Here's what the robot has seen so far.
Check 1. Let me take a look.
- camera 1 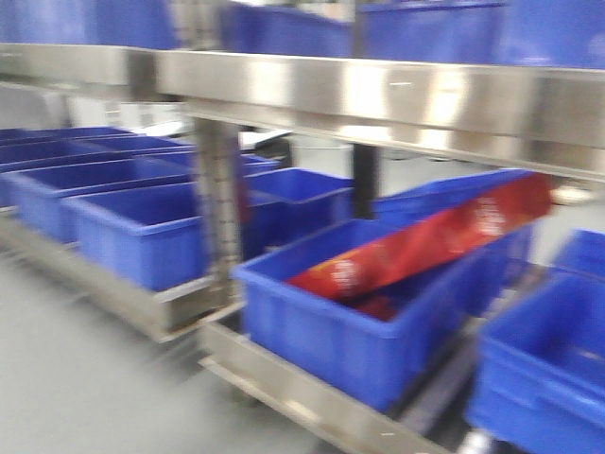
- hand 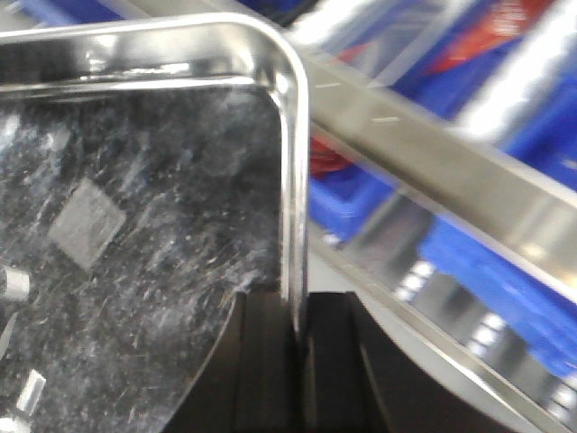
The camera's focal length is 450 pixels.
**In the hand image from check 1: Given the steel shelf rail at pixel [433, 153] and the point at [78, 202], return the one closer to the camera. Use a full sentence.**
Comparing how far the steel shelf rail at pixel [433, 153] and the point at [78, 202] are from the camera, the nearer is the point at [78, 202].

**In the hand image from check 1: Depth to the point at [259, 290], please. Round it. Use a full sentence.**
The picture puts the point at [259, 290] at a depth of 6 inches.

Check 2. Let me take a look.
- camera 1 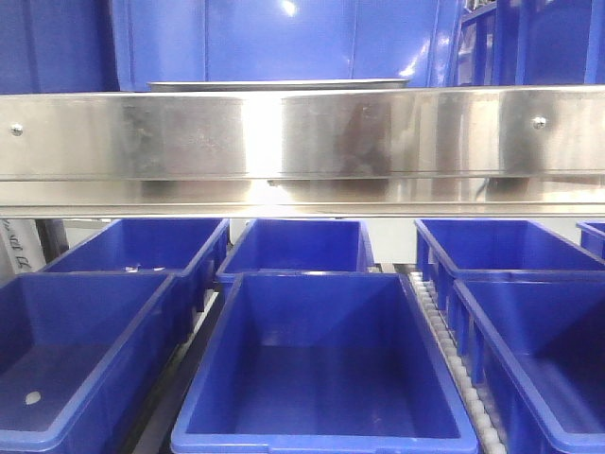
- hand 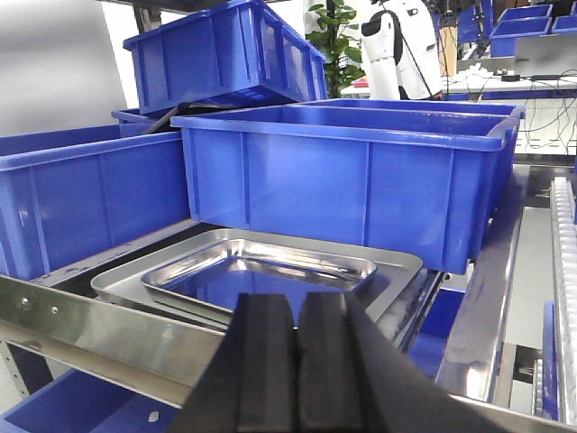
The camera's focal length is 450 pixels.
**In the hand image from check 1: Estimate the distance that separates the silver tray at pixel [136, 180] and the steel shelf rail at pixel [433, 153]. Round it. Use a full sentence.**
The actual distance between the silver tray at pixel [136, 180] and the steel shelf rail at pixel [433, 153] is close to 9 inches.

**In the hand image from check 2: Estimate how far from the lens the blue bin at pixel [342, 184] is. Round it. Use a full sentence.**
Along the camera's viewing axis, the blue bin at pixel [342, 184] is 23 inches out.

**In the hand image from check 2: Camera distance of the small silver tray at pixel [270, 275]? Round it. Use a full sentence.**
From where the picture was taken, the small silver tray at pixel [270, 275] is about 22 inches away.

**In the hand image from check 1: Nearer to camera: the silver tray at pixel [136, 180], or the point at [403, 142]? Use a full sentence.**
Of the silver tray at pixel [136, 180] and the point at [403, 142], the lower depth value goes to the silver tray at pixel [136, 180].

